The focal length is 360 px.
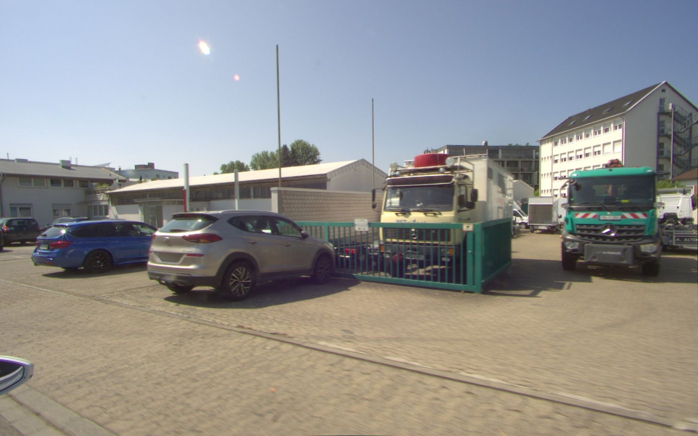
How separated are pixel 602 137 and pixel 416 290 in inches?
2523

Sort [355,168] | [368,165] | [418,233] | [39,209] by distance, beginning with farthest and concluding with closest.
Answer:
1. [39,209]
2. [368,165]
3. [355,168]
4. [418,233]

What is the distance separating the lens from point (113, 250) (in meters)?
10.2

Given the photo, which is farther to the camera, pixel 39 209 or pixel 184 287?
pixel 39 209

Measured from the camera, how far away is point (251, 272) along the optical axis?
6674mm

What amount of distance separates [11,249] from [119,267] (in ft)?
36.0

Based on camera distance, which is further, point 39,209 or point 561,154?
point 561,154

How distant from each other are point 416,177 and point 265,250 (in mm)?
4482

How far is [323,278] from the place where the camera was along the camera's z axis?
872 centimetres

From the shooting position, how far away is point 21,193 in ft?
110

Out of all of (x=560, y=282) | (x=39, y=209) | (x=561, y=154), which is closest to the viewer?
(x=560, y=282)

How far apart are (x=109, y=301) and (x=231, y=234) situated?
8.14 feet

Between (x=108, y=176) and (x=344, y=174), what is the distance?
30.4 metres

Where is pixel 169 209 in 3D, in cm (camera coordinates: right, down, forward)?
(-1230, -103, 2433)

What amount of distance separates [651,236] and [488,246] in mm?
5081

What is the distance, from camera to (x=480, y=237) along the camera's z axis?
7709 mm

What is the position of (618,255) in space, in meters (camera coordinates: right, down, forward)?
(7.54, 0.83, 10.00)

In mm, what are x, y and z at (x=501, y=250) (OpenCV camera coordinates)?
(4248, 685, 9944)

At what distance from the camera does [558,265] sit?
13.6 metres

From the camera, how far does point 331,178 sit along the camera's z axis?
2148cm

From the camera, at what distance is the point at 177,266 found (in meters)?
6.02

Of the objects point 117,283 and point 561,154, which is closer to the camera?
point 117,283

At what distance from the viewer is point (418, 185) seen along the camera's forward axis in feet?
30.7
